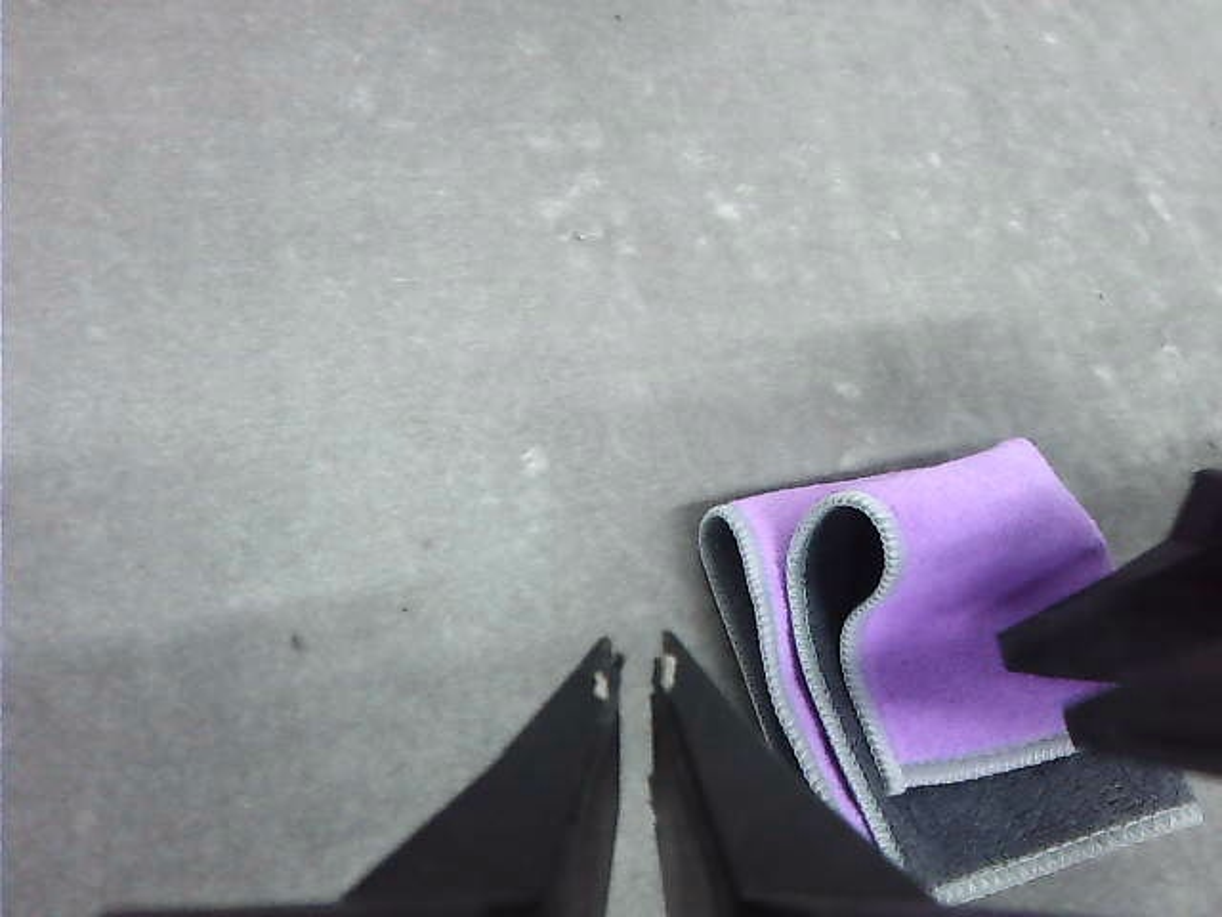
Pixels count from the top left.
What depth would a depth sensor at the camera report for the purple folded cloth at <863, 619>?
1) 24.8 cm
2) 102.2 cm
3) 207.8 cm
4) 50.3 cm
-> 1
